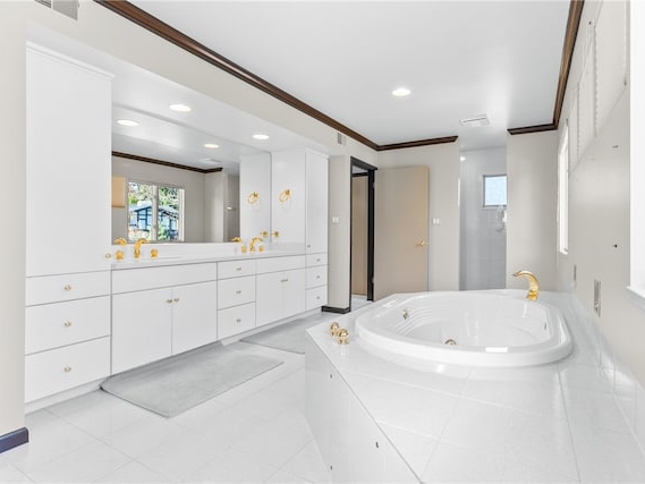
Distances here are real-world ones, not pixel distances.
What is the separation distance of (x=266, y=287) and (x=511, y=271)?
3016 mm

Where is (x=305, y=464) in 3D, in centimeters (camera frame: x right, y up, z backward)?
(-7, -93, -155)

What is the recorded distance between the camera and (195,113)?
2.95m

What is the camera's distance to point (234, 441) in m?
1.73

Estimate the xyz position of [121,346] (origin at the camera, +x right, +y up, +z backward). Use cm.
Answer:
(-123, -64, -228)

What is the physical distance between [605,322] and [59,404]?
8.77ft

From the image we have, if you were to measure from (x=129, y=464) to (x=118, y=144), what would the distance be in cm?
223

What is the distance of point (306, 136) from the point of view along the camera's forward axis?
12.3ft

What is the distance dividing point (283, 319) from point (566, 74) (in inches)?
131

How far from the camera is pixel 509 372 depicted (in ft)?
4.24

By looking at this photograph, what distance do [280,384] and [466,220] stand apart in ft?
14.5

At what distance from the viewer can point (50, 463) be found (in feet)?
5.11

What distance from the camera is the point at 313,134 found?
12.7 ft

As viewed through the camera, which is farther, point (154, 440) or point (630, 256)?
point (154, 440)

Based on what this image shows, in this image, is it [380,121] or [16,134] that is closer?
[16,134]

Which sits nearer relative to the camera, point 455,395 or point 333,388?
point 455,395

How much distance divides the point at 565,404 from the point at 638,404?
0.19m

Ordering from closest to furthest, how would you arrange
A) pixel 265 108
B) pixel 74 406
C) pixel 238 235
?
pixel 74 406 < pixel 265 108 < pixel 238 235

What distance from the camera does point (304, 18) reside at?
88.0 inches

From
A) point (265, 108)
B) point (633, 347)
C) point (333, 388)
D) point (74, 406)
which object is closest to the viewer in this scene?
point (633, 347)

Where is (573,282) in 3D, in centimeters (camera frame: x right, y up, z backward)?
(164, -27, -243)

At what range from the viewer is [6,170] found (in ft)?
5.32

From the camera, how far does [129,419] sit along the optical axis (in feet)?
6.31
